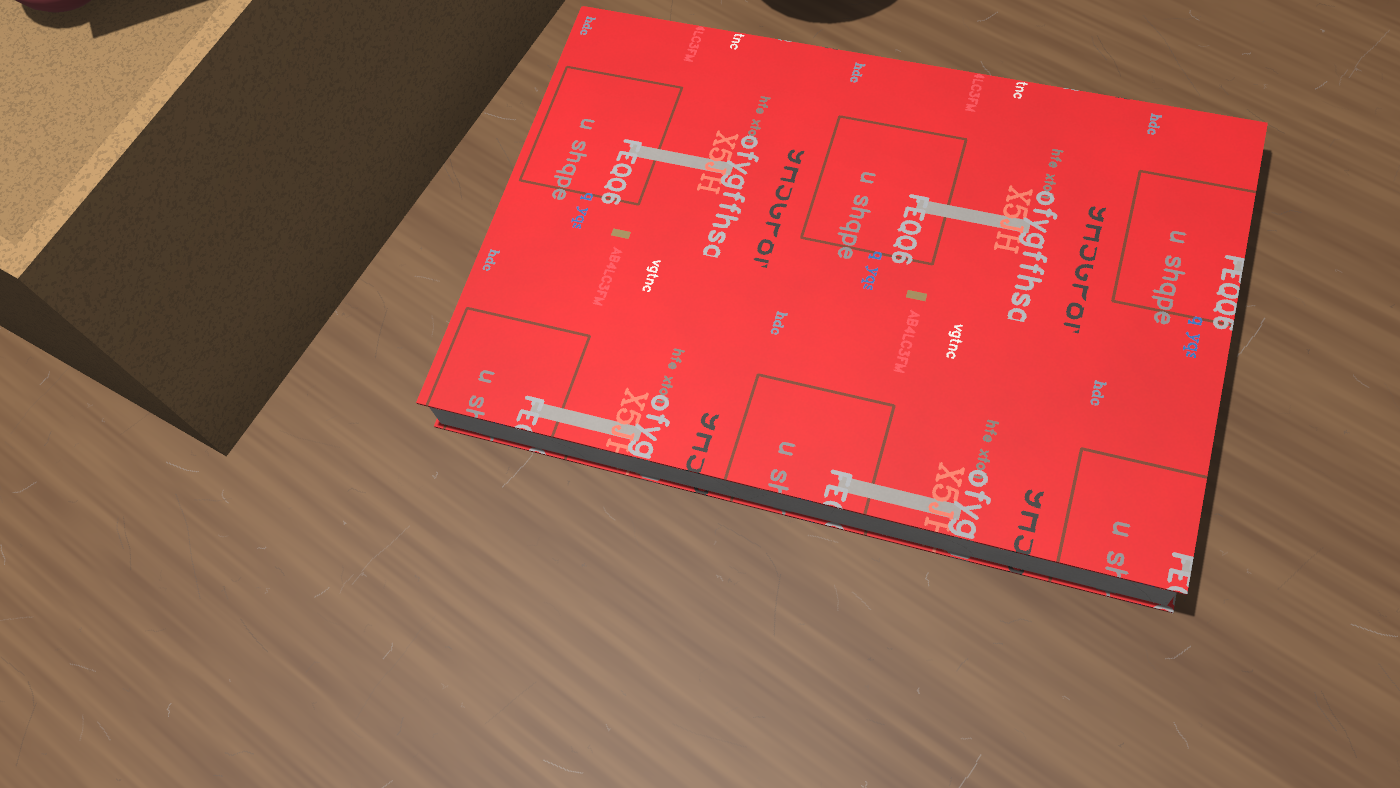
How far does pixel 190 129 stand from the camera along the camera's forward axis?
36.5 cm

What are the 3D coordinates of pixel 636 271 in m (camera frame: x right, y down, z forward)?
(-0.020, -0.039, 0.432)

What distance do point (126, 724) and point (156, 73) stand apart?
9.72 inches

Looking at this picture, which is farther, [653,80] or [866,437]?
[653,80]

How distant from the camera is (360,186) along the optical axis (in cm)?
44.4

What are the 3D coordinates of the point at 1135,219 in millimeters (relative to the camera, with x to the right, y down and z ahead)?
(135, -54, 419)

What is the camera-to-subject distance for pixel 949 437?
396 mm

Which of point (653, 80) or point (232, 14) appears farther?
point (653, 80)

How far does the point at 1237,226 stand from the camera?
1.357ft

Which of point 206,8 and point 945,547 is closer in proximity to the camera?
point 945,547

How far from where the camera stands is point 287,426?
0.446 m

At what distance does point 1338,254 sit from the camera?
427mm

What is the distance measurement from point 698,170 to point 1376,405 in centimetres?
22.2

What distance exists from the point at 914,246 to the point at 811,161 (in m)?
0.046

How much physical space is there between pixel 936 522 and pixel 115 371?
9.69 inches

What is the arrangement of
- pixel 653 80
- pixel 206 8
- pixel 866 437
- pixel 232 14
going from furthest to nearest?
1. pixel 206 8
2. pixel 653 80
3. pixel 866 437
4. pixel 232 14

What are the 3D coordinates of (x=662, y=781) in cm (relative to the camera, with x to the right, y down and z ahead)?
(-1.1, 11.1, 38.4)

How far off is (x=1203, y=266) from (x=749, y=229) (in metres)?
0.140

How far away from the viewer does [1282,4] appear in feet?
1.539

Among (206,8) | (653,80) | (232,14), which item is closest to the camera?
(232,14)

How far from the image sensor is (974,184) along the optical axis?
0.430m

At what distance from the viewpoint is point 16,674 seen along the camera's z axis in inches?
16.55

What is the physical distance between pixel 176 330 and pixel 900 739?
9.49 inches
